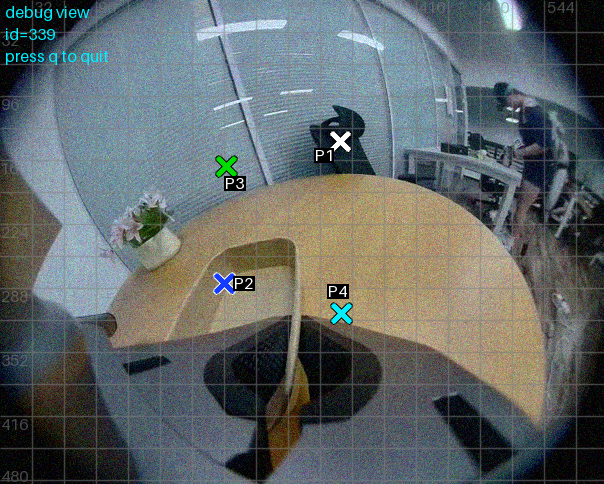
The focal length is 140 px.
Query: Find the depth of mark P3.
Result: 0.635m
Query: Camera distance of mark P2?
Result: 0.162m
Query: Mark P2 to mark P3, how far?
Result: 0.714m
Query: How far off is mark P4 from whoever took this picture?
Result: 0.127m
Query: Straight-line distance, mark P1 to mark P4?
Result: 0.721m
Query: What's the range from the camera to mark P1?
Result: 0.570m
